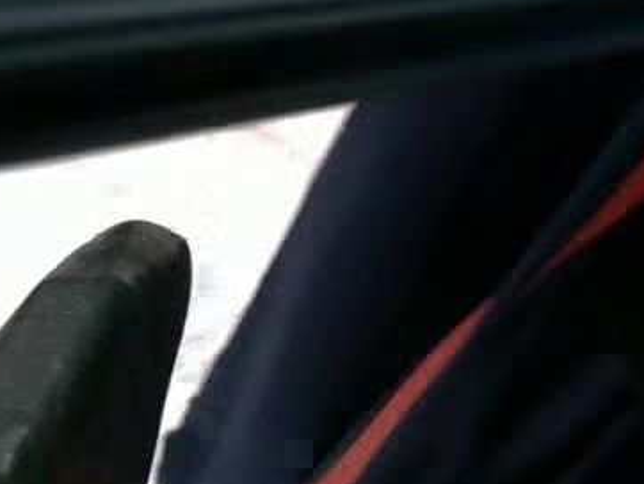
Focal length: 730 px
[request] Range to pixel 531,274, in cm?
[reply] It's about 8.8 centimeters away.
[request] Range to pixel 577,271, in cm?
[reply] It's about 9.0 centimeters away.
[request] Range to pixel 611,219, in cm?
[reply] It's about 8.2 centimeters away.
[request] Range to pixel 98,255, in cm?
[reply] It's about 8.1 centimeters away.
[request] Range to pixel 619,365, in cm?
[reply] It's about 9.4 centimeters away.
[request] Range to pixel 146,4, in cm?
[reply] It's about 5.5 centimeters away.
